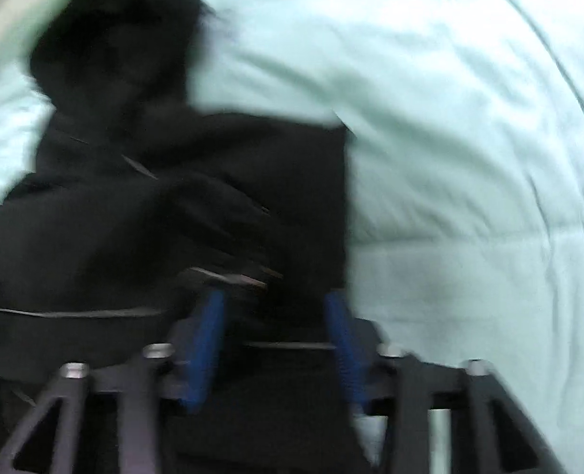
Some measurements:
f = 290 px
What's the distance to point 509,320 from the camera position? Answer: 16.3 cm.
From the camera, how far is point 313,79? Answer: 22.4 cm.
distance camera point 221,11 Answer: 27.0 cm.
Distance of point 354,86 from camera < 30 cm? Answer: Yep.
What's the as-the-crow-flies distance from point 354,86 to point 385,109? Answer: 3.4 cm.
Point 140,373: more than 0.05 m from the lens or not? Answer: Yep.
